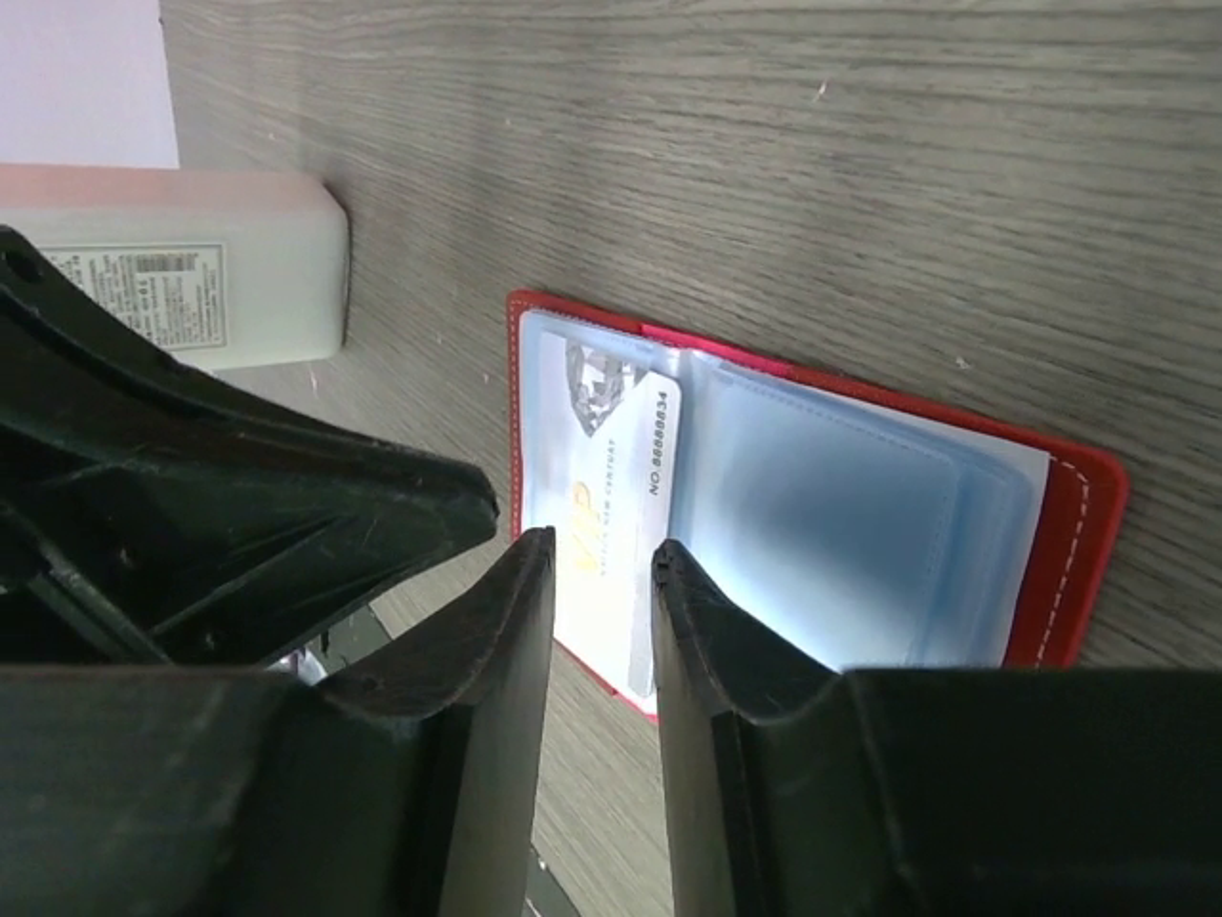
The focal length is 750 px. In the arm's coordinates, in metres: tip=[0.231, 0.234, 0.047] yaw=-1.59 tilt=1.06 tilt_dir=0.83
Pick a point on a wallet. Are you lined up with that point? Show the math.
Wallet: pixel (892, 530)
Spot straight below the gripper: (695, 522)
Error right in the picture ≈ 0.047 m
Error up in the picture ≈ 0.012 m
Picture right, in the arm's axes = (cos(yaw), sin(yaw)) = (cos(-1.59), sin(-1.59)) = (-0.019, -1.000)
Picture up, in the arm's axes = (-sin(yaw), cos(yaw)) = (1.000, -0.019)
Move = error right * picture right + error up * picture up = 0.047 * (-0.019, -1.000) + 0.012 * (1.000, -0.019) = (0.011, -0.047) m
New position = tip + move = (0.231, 0.234) + (0.011, -0.047) = (0.242, 0.187) m
Length of the move = sqrt(0.011^2 + (-0.047)^2) = 0.048 m
Lined up (within 0.02 m)? 0.048 >= 0.02, so no
